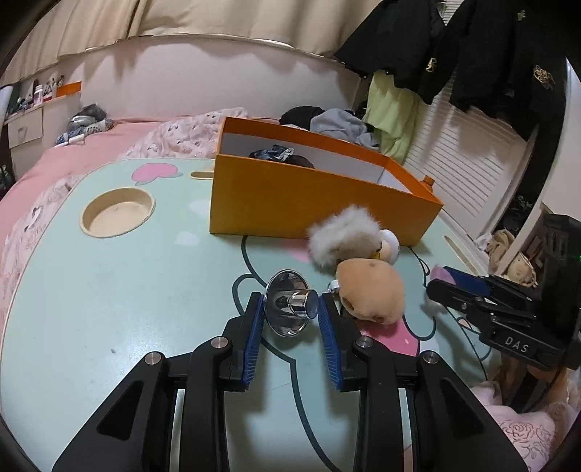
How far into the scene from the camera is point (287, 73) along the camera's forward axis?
1082mm

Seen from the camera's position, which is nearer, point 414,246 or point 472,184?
point 414,246

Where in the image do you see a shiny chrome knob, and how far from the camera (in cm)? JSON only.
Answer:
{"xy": [289, 307], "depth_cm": 11.3}

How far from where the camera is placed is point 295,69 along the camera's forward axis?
107.3 cm

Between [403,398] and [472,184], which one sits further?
[472,184]

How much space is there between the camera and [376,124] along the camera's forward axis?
97.2cm

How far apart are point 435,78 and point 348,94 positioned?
816 millimetres

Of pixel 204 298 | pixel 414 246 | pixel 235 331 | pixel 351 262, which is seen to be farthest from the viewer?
pixel 414 246

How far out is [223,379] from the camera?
6.2 centimetres

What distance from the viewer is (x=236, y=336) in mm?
82

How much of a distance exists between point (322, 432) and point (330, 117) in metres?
1.314

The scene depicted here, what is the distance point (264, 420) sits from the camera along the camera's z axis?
85mm

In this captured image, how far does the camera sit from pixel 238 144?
243 mm

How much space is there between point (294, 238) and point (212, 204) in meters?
0.079

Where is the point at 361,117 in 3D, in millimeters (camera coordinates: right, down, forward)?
(449, -782, 1175)

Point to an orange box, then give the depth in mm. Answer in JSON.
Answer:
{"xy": [309, 203], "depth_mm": 175}

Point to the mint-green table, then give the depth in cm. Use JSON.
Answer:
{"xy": [145, 291], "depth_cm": 11.9}

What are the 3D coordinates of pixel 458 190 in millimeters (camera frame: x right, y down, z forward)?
(690, -214, 696)

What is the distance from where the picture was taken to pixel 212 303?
0.129 meters

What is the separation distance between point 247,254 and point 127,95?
1.497 m
